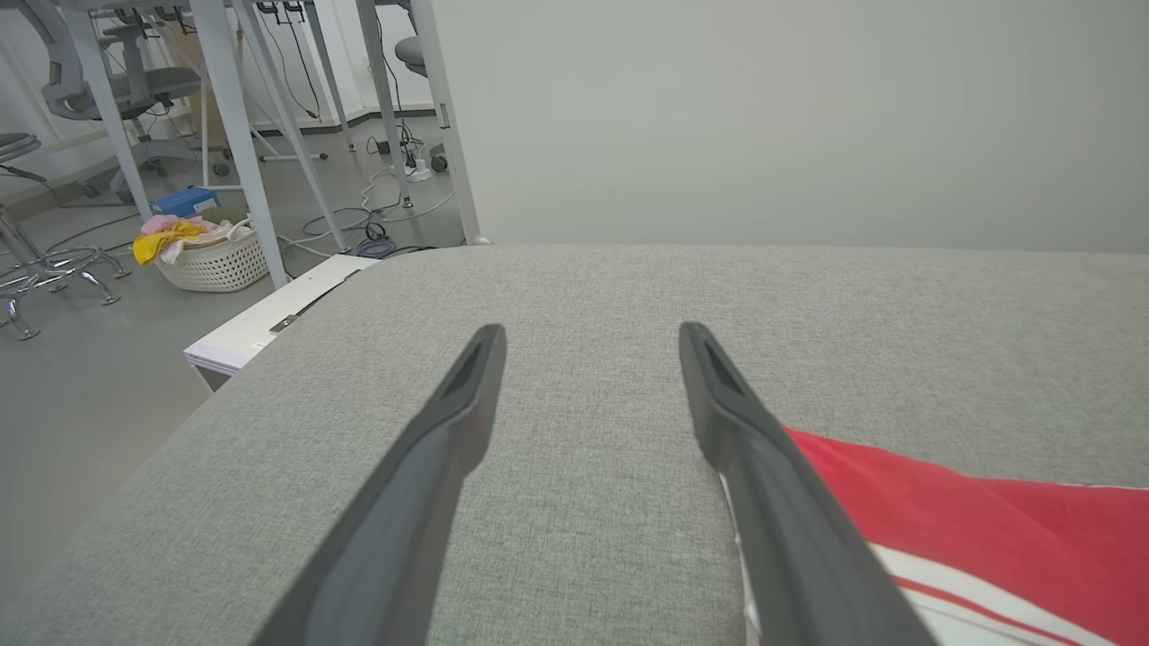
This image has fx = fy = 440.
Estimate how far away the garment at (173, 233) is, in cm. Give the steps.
Physical span: about 16.7 cm
Edge pixels: (135, 255), (195, 222)
Span in pixels = sqrt((195 - 135)^2 + (255 - 222)^2) = 68 px
Depth = focal length * physical span / span in pixels = 440 * 16.7 / 68 = 108.1 cm
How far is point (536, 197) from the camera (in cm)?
69.2
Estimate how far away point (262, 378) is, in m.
0.323
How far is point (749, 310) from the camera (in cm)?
31.6
